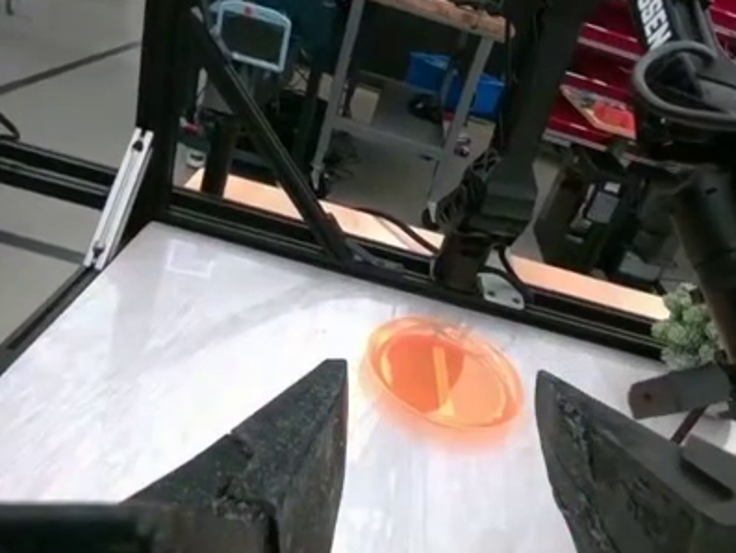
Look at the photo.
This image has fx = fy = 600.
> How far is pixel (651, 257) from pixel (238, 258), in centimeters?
259.1 cm.
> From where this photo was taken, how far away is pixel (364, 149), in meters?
3.423 m.
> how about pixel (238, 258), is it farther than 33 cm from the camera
Yes.
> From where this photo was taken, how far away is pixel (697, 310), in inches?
23.1 in.
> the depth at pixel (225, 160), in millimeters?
729 mm.
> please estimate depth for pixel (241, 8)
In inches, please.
91.7 in.
